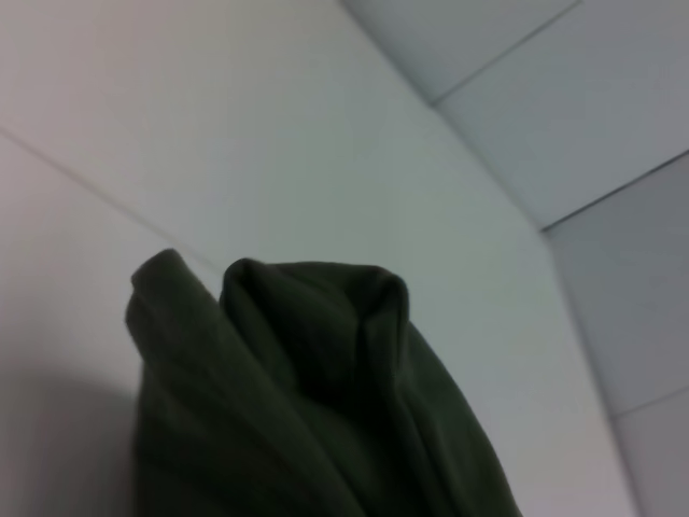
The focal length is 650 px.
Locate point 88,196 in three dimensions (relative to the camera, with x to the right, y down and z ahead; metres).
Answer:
(-0.128, -0.034, 0.340)

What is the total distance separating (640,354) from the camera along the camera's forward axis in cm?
102.4

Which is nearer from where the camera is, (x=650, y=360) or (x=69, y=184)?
(x=69, y=184)

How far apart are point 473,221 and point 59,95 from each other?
2.118 ft

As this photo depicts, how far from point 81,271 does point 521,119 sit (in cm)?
87.0

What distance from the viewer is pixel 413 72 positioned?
97.3 centimetres

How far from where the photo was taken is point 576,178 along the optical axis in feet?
3.749

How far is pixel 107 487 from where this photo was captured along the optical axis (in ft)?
0.880

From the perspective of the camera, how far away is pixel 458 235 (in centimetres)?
82.4

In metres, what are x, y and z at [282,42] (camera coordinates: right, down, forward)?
(-0.055, -0.221, 0.660)

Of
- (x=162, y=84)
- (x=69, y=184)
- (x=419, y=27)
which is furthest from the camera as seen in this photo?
(x=419, y=27)

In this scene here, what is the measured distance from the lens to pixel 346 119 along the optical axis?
0.698 meters

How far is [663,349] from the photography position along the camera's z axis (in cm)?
100.4

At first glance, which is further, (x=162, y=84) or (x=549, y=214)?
(x=549, y=214)

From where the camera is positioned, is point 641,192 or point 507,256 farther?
point 641,192

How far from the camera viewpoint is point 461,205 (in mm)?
896

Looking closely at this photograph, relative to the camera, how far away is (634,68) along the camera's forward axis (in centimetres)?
98.3

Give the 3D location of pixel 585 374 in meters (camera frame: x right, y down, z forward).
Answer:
(0.377, 0.170, 1.007)

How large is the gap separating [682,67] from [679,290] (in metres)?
0.337

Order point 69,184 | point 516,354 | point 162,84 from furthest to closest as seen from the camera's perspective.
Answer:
point 516,354 → point 162,84 → point 69,184

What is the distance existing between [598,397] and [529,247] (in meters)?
0.262

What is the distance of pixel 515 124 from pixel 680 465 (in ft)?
1.817

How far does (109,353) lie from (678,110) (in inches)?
40.12
